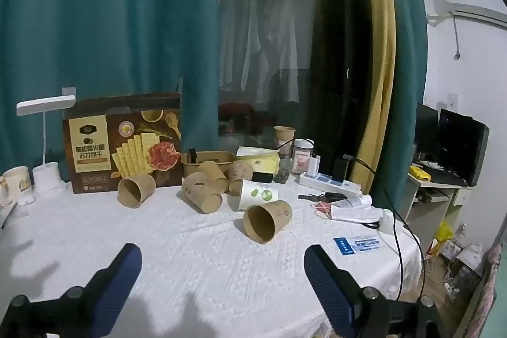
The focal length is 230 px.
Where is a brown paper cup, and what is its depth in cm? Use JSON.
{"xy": [264, 221], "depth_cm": 43.3}
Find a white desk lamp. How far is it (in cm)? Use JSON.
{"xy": [46, 175], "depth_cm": 52.1}
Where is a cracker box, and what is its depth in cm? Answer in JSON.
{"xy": [115, 138], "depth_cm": 53.1}
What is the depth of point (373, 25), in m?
0.651
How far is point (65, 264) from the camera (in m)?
0.311
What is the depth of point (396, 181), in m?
0.822
